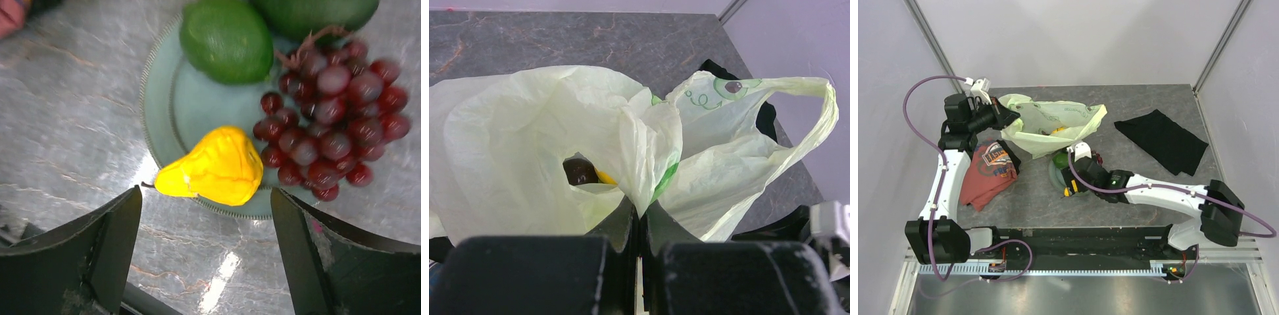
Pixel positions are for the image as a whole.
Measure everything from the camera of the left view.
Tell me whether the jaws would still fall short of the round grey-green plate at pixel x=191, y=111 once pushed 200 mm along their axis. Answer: No
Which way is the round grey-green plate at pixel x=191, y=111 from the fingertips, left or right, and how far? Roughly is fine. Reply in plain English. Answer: Compared with the fingertips, the round grey-green plate at pixel x=191, y=111 sits off to the side by 15 mm left.
